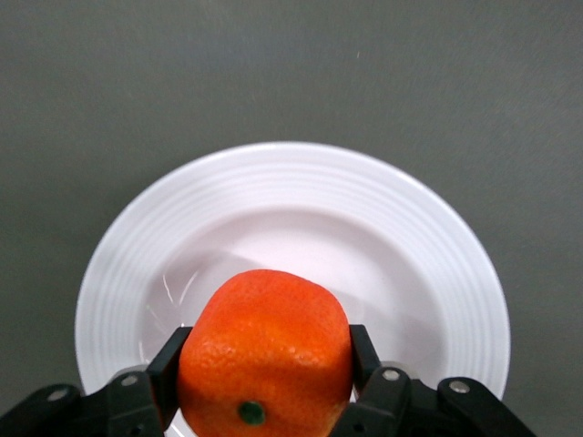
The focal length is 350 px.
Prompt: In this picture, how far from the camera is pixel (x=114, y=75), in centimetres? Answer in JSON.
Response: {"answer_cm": 18.8}

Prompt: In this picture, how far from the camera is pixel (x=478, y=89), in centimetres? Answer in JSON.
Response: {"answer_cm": 18.1}

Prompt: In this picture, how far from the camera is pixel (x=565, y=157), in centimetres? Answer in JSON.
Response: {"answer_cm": 18.6}

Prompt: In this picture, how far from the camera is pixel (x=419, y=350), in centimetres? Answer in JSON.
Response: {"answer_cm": 19.0}

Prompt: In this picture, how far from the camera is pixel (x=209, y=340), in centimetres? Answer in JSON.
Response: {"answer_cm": 11.6}

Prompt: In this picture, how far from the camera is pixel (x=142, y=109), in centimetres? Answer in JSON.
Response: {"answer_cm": 19.1}

